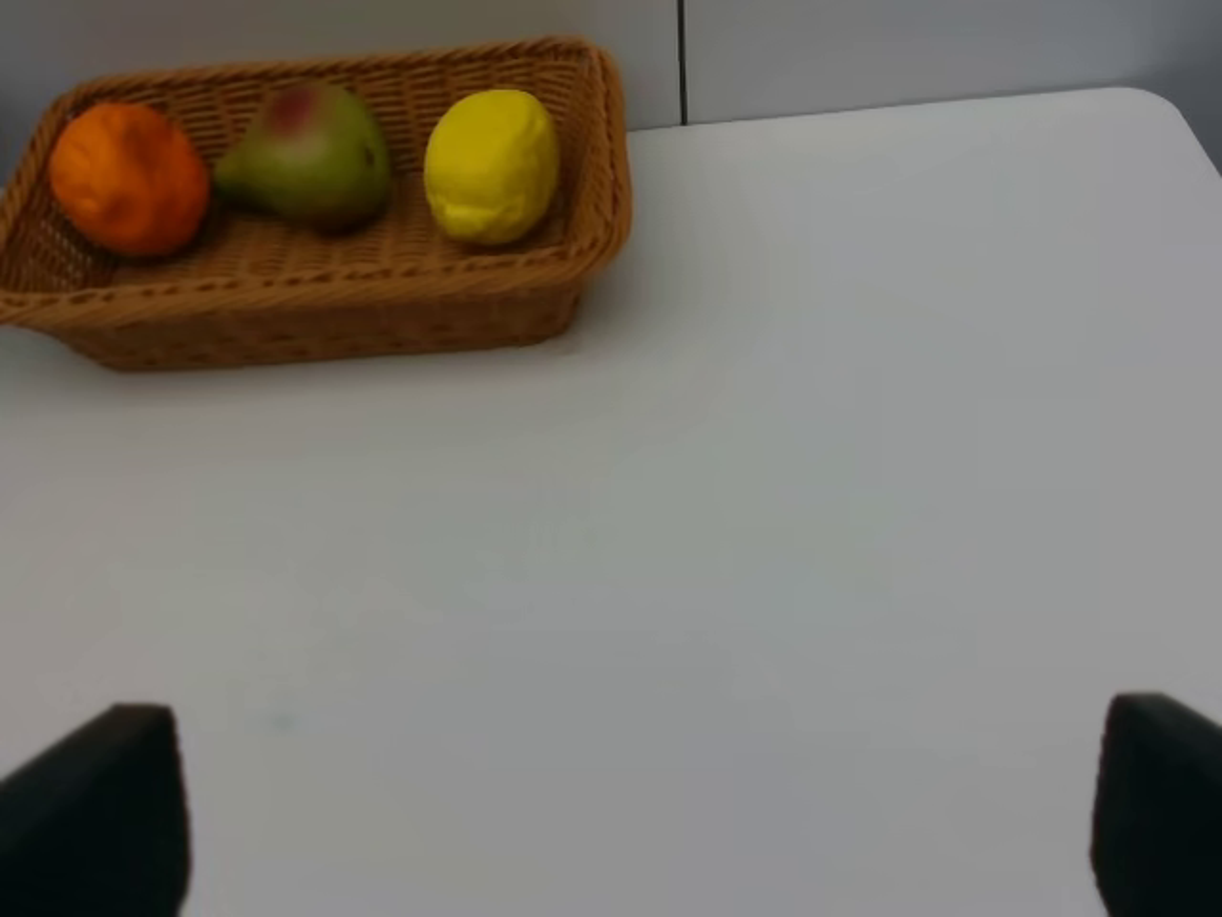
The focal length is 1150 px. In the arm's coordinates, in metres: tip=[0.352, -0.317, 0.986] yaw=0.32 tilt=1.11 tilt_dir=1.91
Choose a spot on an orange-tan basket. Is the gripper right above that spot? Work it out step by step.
Orange-tan basket: at (306, 306)
Spot straight below the gripper: below the image
Gap right in the image: about -0.142 m
Gap up in the image: about 0.322 m
Image right, in the arm's axes = (cos(yaw), sin(yaw)) = (cos(0.32), sin(0.32)) = (0.949, 0.315)
Image up, in the arm's axes = (-sin(yaw), cos(yaw)) = (-0.315, 0.949)
Move = gap right * image right + gap up * image up = -0.142 * (0.949, 0.315) + 0.322 * (-0.315, 0.949) = (-0.236, 0.261) m
Goal = tip + move = (0.352, -0.317) + (-0.236, 0.261) = (0.116, -0.056) m
Distance to move = sqrt((-0.236)^2 + 0.261^2) = 0.352 m
Lined up (within 0.02 m)? 0.352 >= 0.02, so no
